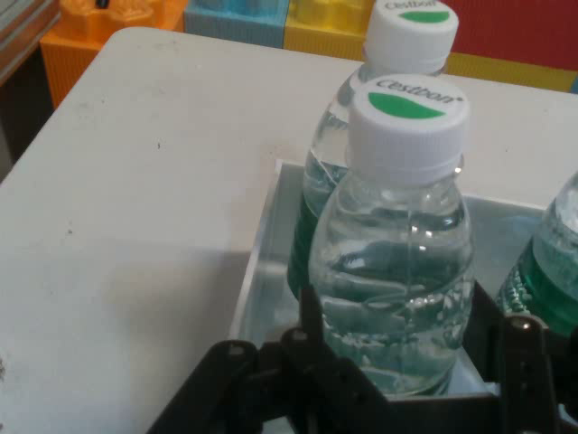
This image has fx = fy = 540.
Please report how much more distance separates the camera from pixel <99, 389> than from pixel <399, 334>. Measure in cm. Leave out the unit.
11.5
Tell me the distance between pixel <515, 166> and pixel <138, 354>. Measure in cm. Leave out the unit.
34.2
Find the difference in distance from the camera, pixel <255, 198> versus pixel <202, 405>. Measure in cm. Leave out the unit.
29.2
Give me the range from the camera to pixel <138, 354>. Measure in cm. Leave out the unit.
29.8
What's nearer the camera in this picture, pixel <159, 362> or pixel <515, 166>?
pixel <159, 362>
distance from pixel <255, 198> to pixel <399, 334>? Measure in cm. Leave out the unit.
24.6
